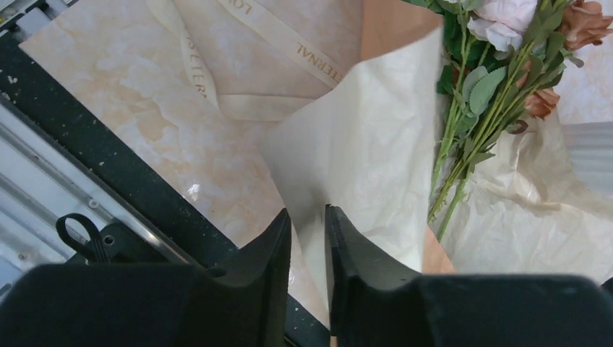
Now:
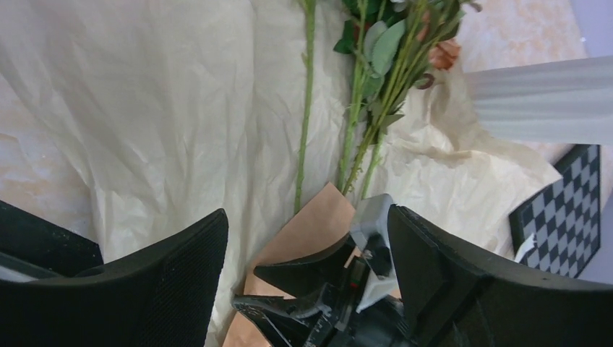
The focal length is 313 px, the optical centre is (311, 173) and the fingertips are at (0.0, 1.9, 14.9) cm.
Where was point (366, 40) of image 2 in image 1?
[465, 83]
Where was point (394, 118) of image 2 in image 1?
[484, 157]
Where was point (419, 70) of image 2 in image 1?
[514, 114]
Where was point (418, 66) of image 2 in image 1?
[513, 111]
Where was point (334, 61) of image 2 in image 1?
[430, 99]
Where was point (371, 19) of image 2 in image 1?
[471, 65]
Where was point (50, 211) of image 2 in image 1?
[185, 188]
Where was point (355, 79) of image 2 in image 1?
[449, 117]
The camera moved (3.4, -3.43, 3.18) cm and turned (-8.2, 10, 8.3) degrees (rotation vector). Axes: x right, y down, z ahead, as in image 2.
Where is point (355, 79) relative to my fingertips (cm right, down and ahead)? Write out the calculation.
In image 1: (449, 117)
Lens distortion: small
Corrected for the turn = (449, 117) rotated by (8.2, -10, -8.3) degrees = (380, 58)
Parallax in x = 380 - 355 = 25 px
Pixels from centre = 380 - 311 = 69 px
Depth = (focal length * move right - pixels from centre * move ahead) / parallax = (313 * 3.4 - 69 * 3.18) / 25 = (1064.2 - 219.42) / 25 = 844.78 / 25 = 33.8 cm
Right of the camera = (x - centre x) * depth / focal length = (355 - 311) * 33.8 / 313 = 4.8 cm
Down from the camera = (y - centre y) * depth / focal length = (79 - 173) * 33.8 / 313 = -10.2 cm
Offset = (right, down, depth) - fingertips = (4.8, -10.2, 33.8) - (0.0, 1.9, 14.9) = (4.8, -12.1, 18.9) cm
If I closed now, would that point be between the fingertips? no
